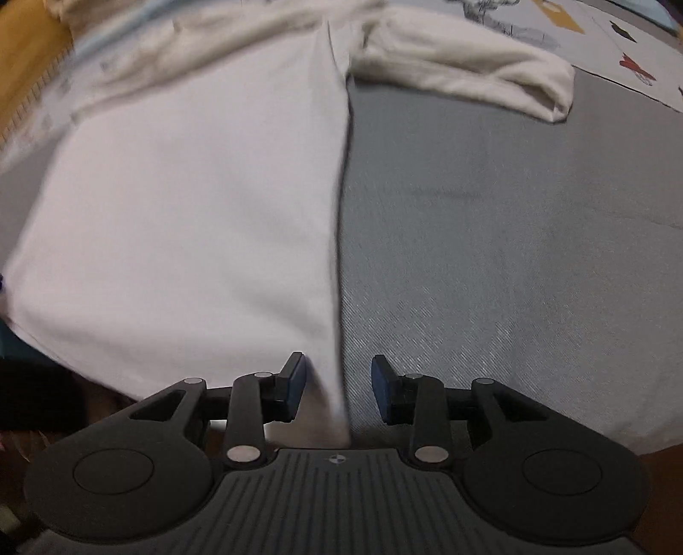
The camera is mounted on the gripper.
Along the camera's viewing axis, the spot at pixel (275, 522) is 0.039 m out.
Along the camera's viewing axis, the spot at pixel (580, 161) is 0.193 m out.
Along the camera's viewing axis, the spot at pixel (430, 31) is 0.222 m out.
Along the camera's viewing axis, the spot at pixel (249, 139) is 0.249 m out.
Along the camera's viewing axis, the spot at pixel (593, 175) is 0.188 m out.
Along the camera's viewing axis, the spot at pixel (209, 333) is 0.199 m out.
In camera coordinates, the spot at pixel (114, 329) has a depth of 0.213 m.
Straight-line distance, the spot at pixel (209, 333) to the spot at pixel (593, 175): 0.317 m.
